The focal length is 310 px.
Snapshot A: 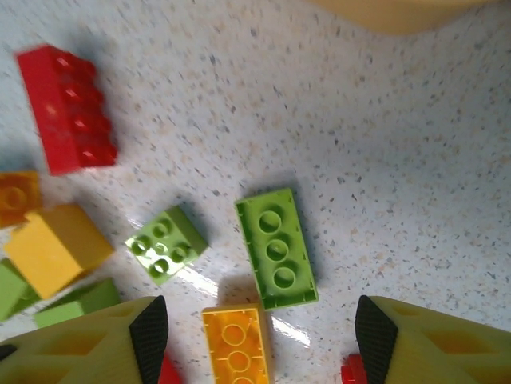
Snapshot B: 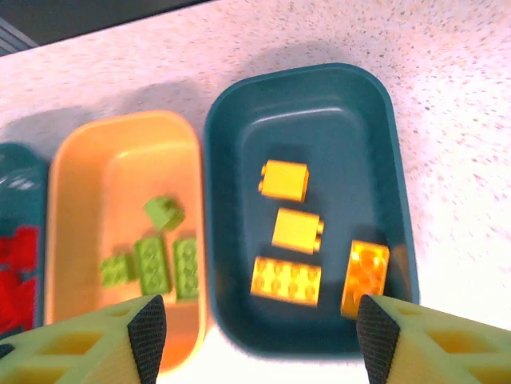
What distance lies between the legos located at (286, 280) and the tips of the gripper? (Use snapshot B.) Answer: Around 0.208m.
